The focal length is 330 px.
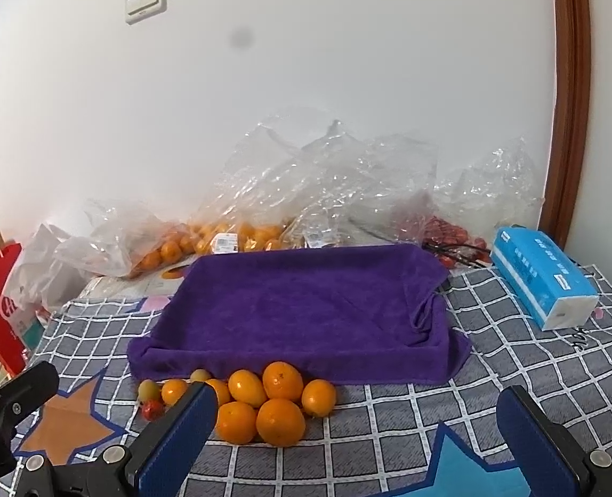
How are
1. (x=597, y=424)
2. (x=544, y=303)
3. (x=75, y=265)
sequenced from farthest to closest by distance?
(x=75, y=265), (x=544, y=303), (x=597, y=424)

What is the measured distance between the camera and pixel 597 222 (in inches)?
17.15

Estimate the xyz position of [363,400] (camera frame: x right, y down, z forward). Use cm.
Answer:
(5.2, 14.3, 28.2)

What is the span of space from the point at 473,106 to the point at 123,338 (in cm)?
68.8

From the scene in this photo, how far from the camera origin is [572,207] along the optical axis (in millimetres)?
508

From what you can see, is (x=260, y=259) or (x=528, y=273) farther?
(x=260, y=259)

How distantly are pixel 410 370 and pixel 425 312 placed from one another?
80 mm

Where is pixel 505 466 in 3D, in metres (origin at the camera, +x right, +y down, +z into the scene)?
(0.157, 0.175, 0.185)

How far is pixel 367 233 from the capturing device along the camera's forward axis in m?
0.48

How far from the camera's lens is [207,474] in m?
0.23

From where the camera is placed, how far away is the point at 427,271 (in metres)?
0.40

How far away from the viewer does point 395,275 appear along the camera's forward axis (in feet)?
1.46

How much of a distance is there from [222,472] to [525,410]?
0.25 m

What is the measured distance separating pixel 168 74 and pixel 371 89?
0.37 m

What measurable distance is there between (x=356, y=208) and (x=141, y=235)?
14.03 inches

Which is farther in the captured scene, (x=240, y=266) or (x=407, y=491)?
(x=240, y=266)

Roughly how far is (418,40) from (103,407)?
2.313ft

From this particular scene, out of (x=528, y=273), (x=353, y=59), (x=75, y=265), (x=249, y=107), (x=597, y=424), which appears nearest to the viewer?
(x=597, y=424)

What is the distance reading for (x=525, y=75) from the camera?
0.47 m

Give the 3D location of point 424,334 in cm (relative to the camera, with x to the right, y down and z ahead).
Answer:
(12.9, 9.3, 33.3)

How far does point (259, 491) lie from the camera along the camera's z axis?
208 mm

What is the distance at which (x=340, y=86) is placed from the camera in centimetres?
52.0
